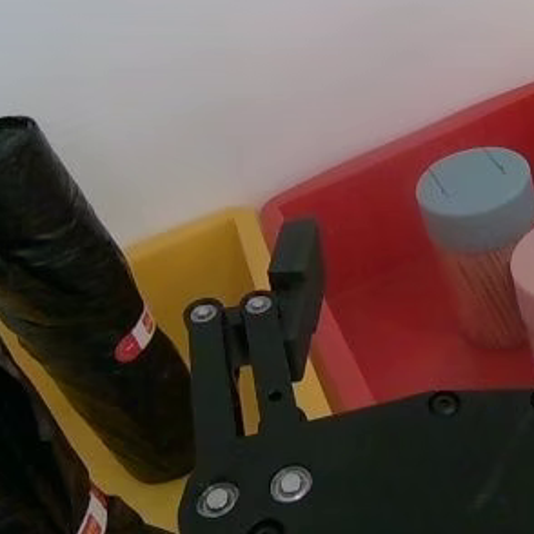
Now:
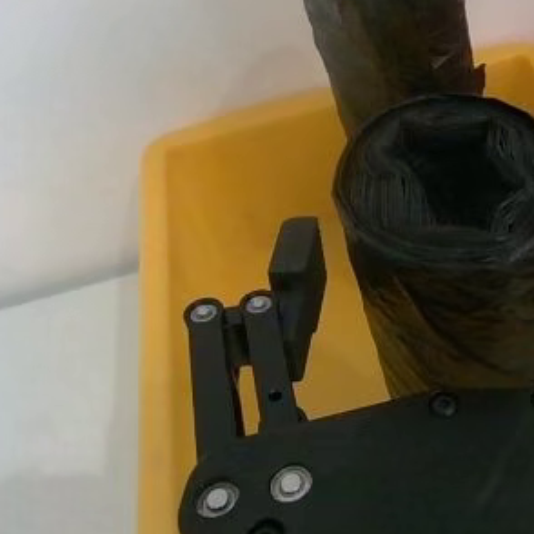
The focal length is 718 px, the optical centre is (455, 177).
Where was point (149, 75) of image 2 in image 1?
out of view
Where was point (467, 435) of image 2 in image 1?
on the gripper
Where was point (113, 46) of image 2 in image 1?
out of view
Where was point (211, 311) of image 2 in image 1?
on the gripper
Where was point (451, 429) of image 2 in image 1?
on the gripper
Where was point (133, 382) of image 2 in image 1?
out of view
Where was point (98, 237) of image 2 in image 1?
out of view
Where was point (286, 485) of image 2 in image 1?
on the gripper
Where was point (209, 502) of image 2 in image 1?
on the gripper
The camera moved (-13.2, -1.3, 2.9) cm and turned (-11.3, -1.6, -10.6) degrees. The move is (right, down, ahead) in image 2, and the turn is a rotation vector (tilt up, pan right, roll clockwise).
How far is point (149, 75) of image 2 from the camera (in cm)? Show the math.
Match in image 1: out of view, so can't triangulate
Estimated depth ≈ 29.4 cm
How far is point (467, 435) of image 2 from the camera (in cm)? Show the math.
Match in image 1: it moves with the camera, so can't triangulate
Estimated depth ≈ 11.3 cm
